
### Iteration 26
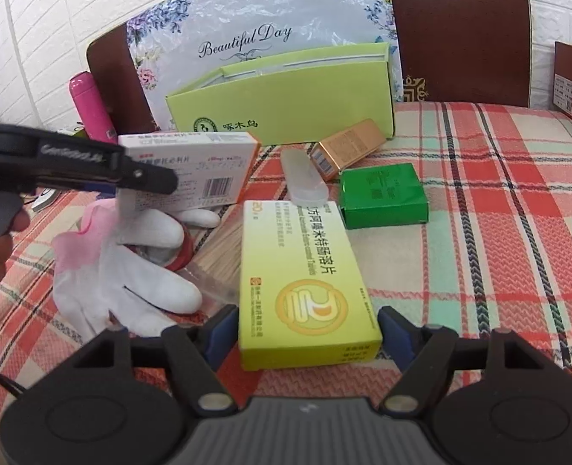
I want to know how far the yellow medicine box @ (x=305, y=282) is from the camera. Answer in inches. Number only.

5.5

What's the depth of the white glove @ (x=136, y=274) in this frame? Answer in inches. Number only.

7.2

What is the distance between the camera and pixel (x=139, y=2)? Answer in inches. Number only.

17.9


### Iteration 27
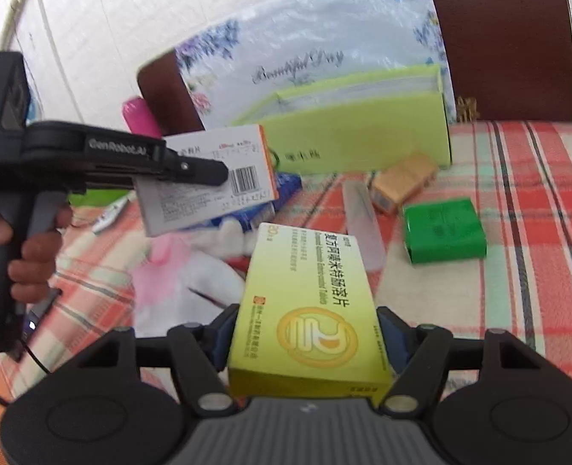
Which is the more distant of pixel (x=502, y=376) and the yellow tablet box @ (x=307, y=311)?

yellow tablet box @ (x=307, y=311)

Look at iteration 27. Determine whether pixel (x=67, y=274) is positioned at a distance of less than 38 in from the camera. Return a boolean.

True


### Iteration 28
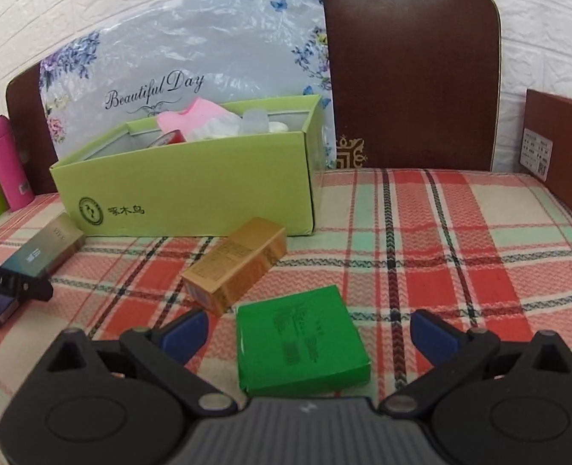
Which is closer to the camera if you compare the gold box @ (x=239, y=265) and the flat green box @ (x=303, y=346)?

flat green box

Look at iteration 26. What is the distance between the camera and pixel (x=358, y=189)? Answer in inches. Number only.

9.3

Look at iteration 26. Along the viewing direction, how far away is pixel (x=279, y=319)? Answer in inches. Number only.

4.8

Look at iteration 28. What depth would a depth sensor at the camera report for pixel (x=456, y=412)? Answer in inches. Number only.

1.9

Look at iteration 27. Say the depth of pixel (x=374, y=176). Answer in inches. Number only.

14.1

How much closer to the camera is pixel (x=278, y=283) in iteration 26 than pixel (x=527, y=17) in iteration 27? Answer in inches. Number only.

4.9

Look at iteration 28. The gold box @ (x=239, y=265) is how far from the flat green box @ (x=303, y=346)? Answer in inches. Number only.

3.0

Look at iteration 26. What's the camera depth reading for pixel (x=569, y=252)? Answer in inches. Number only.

6.2

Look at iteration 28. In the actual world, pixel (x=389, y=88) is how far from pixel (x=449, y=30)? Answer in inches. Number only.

4.3

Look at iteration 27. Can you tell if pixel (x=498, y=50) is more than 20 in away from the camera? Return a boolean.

False

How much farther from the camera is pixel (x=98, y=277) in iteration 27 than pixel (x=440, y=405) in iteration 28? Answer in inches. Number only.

13.7

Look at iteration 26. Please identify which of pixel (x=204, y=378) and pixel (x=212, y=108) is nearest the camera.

pixel (x=204, y=378)

